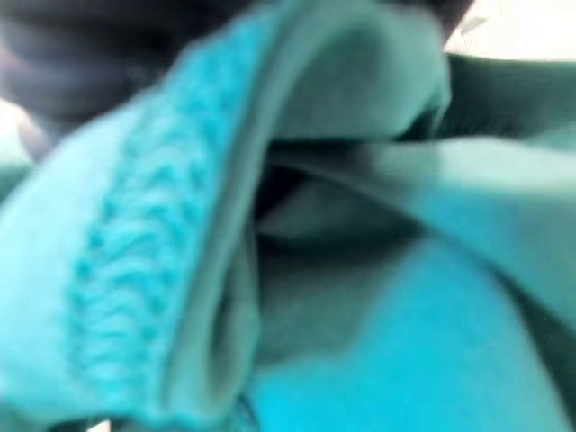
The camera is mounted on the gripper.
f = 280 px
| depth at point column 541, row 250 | 4.0 centimetres |
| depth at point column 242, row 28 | 3.3 centimetres |
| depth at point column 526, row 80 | 6.4 centimetres |
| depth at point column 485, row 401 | 4.1 centimetres |
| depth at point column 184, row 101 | 3.5 centimetres |
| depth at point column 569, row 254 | 3.8 centimetres |
